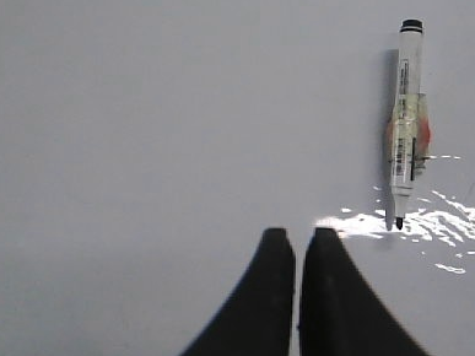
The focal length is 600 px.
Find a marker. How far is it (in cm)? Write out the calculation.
Position in the image: (410, 50)
Endpoints: (401, 227), (409, 20)
Span in the image = sqrt((409 - 401)**2 + (227 - 20)**2) = 207 px
Actual span ~ 13.5 cm
Depth = focal length * actual span / span in the image = 600 * 13.5 / 207 = 39.1 cm
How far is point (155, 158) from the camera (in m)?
0.402
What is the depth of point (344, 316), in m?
0.082
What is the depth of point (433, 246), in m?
0.396
